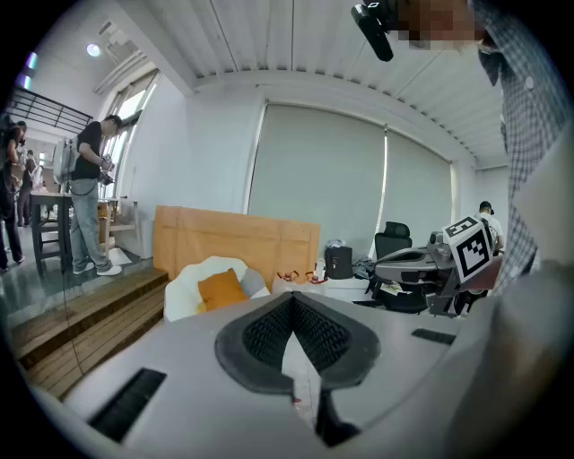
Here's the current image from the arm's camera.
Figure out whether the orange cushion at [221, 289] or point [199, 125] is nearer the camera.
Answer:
the orange cushion at [221, 289]
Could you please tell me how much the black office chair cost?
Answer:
I can't tell how much the chair cost from this photo.
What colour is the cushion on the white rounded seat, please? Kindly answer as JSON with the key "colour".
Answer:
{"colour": "orange"}
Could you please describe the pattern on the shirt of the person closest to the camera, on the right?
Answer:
The shirt has a checked pattern.
